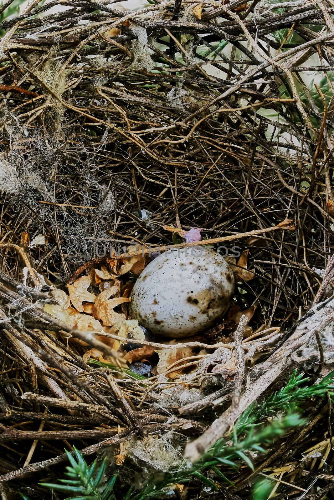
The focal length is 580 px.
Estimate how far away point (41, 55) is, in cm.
15.1
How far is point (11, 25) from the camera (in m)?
0.146
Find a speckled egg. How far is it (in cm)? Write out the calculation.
Location: (182, 292)
Endpoints: (132, 317), (230, 268)
Apparent span = √((230 − 132)² + (317 − 268)²) = 110 px
Real span ≈ 2.9 cm
Distance from the camera = focal length × real span ÷ apparent span = 580 × 2.9 ÷ 110 = 15.3 cm
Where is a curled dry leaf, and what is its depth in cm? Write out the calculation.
Location: (108, 307)
Endpoints: (106, 326), (111, 286)
Apparent span = √((111 − 106)² + (326 − 286)²) = 40 px
Real span ≈ 1.1 cm
Distance from the camera = focal length × real span ÷ apparent span = 580 × 1.1 ÷ 40 = 15.9 cm
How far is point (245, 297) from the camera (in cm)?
16.5
